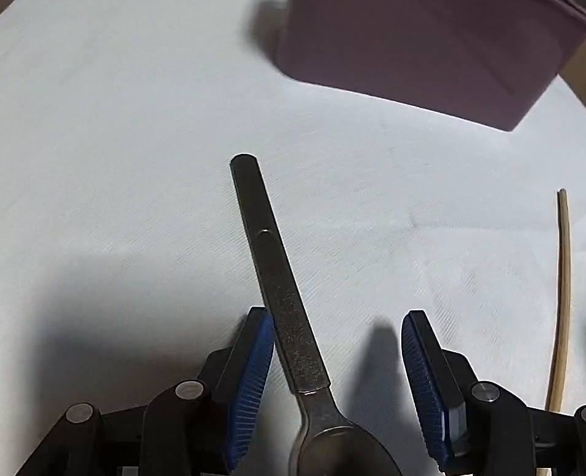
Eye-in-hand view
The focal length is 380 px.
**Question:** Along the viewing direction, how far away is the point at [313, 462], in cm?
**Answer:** 10.5 cm

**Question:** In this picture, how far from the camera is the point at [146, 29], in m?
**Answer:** 0.217 m

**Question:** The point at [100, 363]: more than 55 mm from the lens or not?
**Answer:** yep

